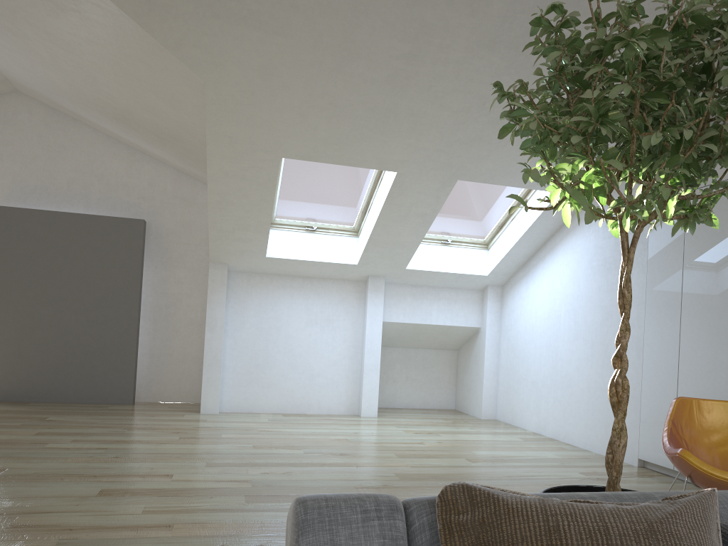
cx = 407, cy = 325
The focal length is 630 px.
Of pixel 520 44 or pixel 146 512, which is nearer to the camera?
pixel 146 512

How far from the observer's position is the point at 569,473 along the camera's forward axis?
492 cm

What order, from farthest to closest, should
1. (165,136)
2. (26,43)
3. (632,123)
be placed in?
1. (165,136)
2. (26,43)
3. (632,123)

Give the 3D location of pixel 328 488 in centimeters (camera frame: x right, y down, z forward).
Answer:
(-51, 104, 403)

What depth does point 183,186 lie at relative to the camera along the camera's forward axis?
8.06 metres

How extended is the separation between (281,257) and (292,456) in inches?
113

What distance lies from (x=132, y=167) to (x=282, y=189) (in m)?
2.58

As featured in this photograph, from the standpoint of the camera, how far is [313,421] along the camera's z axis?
6972 millimetres

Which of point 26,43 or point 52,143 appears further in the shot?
point 52,143

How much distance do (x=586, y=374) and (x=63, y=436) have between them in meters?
4.74

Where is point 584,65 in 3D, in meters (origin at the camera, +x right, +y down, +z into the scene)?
(0.48, -0.71, 1.72)

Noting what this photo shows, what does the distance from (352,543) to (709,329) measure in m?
4.23

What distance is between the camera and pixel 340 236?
7344 millimetres

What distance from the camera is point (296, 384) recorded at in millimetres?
7589

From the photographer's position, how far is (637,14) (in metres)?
1.69

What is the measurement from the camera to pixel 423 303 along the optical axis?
316 inches

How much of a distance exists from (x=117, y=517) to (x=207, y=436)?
249 cm

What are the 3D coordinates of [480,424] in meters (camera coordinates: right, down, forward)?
(0.87, 1.18, 7.50)

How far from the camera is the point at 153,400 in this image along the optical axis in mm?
7950

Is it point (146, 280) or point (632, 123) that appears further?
point (146, 280)

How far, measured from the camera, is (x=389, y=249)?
708 cm

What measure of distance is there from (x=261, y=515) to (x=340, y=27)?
314 centimetres

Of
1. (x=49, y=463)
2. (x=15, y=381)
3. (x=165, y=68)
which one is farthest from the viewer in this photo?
(x=15, y=381)
